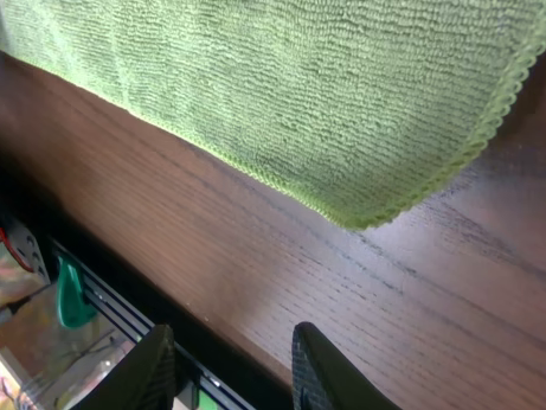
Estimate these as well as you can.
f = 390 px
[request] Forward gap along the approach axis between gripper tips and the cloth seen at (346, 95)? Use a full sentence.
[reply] Only counting the approach direction, the cloth seen at (346, 95) is forward of the fingertip plane by 0.050 metres.
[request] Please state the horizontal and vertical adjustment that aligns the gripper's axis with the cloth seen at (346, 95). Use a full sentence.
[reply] The sideways and vertical offset from the gripper's axis to the cloth seen at (346, 95) is 0.036 metres right and 0.055 metres up.
